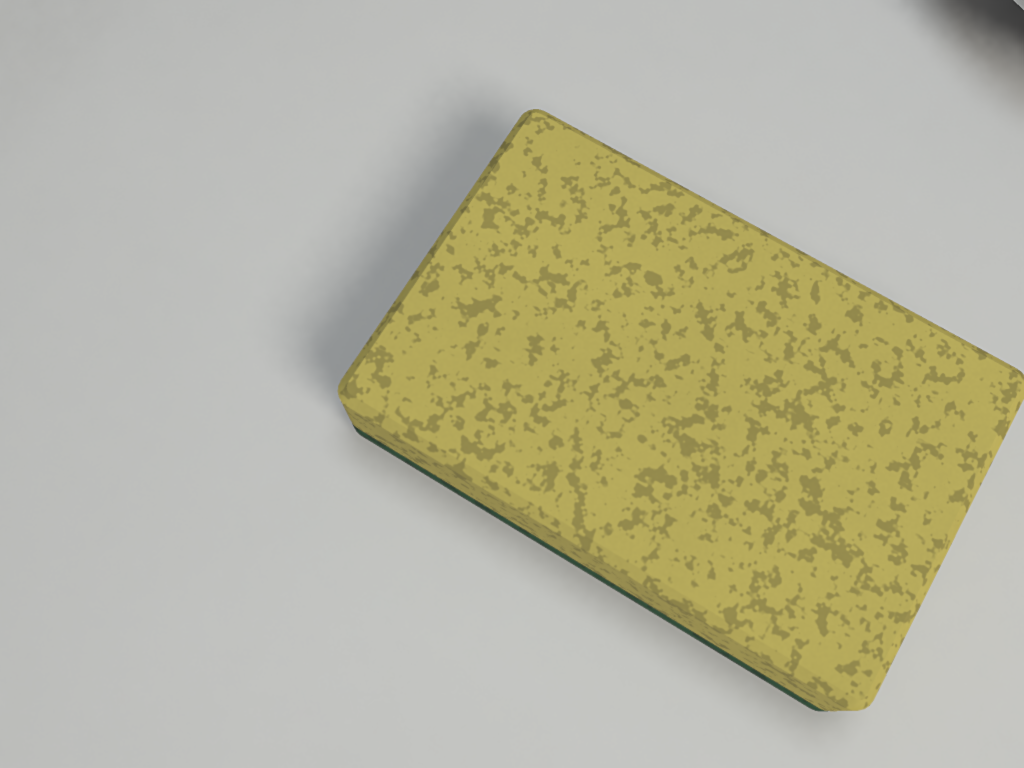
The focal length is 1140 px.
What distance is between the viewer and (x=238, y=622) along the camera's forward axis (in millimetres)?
230

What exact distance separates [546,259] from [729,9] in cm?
9.3

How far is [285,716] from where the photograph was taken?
22.5 centimetres

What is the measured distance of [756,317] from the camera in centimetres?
22.1

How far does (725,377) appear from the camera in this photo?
0.714 feet

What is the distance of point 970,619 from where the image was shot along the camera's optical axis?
23.2cm

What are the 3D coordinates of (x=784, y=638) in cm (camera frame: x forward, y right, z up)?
(20.4, 4.9, -4.6)

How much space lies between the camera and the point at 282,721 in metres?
0.225

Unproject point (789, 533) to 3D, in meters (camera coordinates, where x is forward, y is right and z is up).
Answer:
(0.209, 0.051, -0.028)

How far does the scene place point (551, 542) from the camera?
224mm

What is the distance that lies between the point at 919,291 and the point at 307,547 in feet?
0.474

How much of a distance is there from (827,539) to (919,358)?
0.133ft

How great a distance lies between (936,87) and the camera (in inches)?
10.50

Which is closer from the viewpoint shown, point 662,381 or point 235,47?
point 662,381

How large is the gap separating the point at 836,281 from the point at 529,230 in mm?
61

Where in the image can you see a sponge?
(686, 410)

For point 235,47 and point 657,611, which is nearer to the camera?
point 657,611

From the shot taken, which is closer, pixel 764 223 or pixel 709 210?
pixel 709 210
